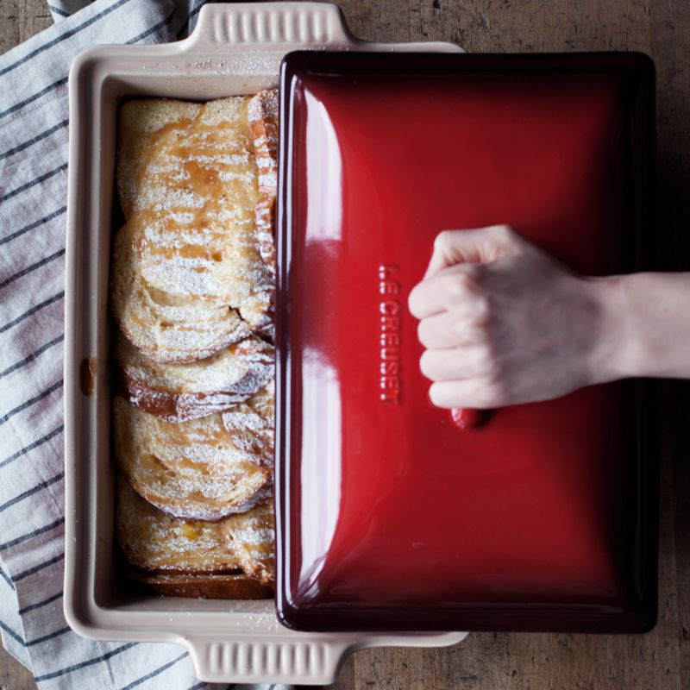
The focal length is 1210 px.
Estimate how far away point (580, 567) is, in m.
0.68
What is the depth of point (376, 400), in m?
0.67
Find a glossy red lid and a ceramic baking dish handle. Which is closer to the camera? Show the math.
Glossy red lid: pixel (363, 350), depth ≈ 66.9 cm
Ceramic baking dish handle: pixel (266, 660), depth ≈ 75.1 cm
Compare the depths: 66.9 < 75.1
Closer to the camera: glossy red lid
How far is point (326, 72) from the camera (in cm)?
69.1
